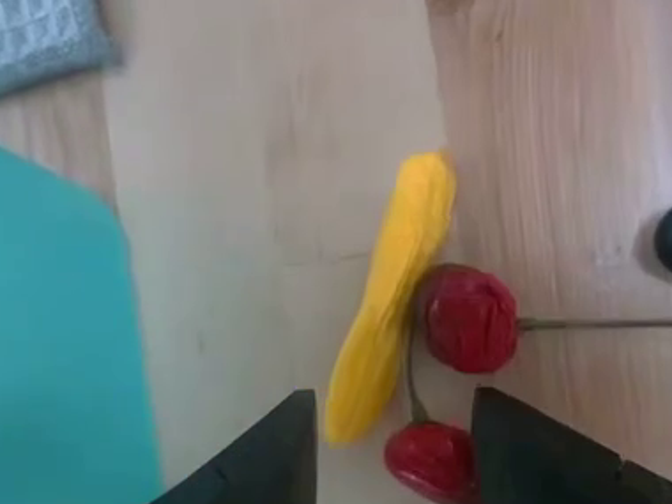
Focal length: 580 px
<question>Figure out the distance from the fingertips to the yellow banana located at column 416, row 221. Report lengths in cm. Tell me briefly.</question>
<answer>Around 3.9 cm, I'd say.</answer>
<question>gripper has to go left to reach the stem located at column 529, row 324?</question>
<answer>No</answer>
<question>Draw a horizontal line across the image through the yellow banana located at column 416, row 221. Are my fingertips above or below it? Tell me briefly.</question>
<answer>The fingertips appear below the yellow banana located at column 416, row 221 in the image.</answer>
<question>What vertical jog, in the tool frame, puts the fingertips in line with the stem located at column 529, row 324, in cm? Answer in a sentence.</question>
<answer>I'd say 1.0 cm up.</answer>
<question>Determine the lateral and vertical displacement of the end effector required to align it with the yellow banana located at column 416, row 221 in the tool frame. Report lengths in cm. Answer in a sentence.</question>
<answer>It's 0.5 cm right and 3.1 cm up.</answer>
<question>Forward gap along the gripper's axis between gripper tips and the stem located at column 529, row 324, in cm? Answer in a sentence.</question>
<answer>The stem located at column 529, row 324 is 1.8 cm ahead.</answer>
